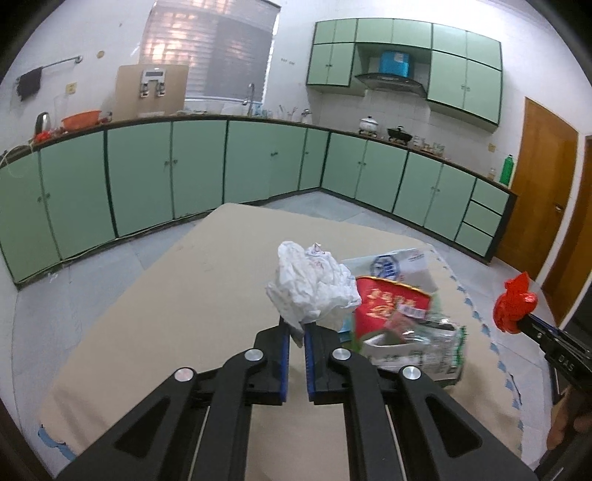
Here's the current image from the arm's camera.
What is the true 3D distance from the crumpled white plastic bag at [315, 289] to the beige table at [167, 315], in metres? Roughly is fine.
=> 0.21 metres
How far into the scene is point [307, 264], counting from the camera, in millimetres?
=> 124 millimetres
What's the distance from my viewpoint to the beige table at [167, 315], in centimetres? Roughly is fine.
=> 24 centimetres
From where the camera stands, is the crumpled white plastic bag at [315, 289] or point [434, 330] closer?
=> the crumpled white plastic bag at [315, 289]
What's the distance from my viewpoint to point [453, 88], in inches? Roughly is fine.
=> 53 inches
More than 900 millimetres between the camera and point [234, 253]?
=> no
